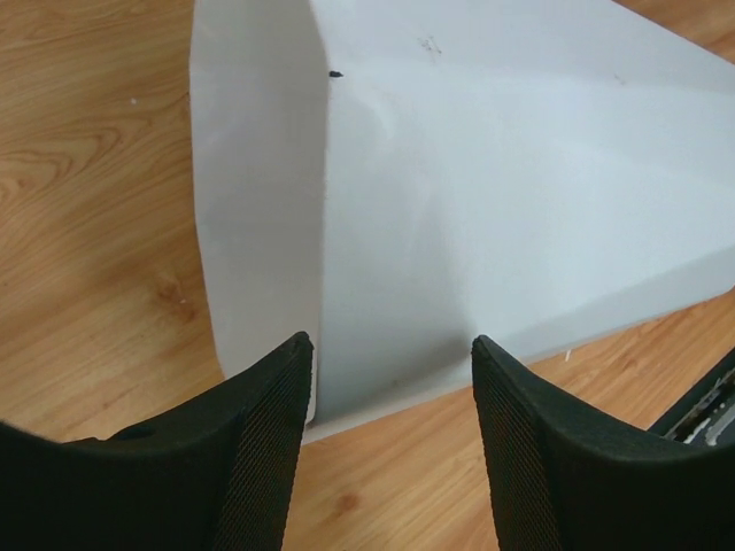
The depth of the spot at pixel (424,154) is 12.7 centimeters.
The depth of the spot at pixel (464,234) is 13.9 centimeters.
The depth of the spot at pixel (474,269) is 14.4 centimeters.
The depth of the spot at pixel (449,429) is 34.8 centimeters.
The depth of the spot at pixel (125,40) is 29.4 centimeters.
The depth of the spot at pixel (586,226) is 16.4 centimeters.
